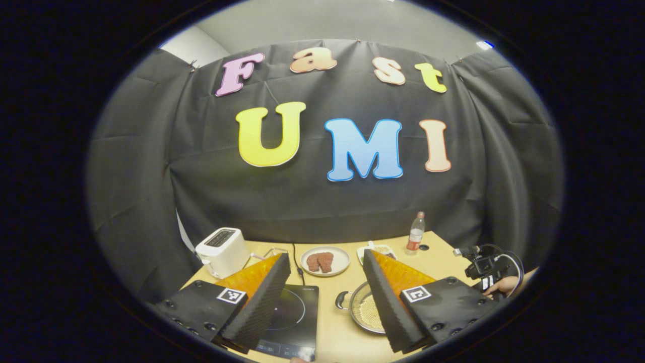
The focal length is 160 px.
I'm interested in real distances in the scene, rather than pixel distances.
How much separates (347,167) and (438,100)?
0.735m

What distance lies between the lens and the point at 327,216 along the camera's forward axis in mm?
785

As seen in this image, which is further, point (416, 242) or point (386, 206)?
point (386, 206)

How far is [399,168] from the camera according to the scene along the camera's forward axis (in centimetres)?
72.6

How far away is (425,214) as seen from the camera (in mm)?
771

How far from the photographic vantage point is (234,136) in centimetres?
68.8

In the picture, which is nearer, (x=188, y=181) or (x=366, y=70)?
(x=366, y=70)

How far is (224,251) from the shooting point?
0.478 metres

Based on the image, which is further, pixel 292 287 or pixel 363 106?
pixel 363 106

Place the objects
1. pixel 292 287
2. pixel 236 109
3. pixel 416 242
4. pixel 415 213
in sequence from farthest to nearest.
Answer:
pixel 415 213, pixel 236 109, pixel 416 242, pixel 292 287

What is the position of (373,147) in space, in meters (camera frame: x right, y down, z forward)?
(0.231, -0.194, 0.708)

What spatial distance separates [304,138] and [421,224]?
67.8cm

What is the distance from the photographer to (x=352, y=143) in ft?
2.315

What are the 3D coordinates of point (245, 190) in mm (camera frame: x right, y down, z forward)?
(-396, 33, 752)

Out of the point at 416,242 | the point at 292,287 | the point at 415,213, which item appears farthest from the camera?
the point at 415,213

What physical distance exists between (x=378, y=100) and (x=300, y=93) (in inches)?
15.11

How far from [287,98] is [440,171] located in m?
0.913

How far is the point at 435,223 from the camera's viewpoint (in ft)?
2.569

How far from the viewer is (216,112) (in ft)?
2.174

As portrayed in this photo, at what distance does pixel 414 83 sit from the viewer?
2.043 ft

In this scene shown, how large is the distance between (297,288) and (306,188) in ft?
1.615

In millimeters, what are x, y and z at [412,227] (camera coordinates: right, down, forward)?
(397, 217, 613)

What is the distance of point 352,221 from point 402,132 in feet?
1.849
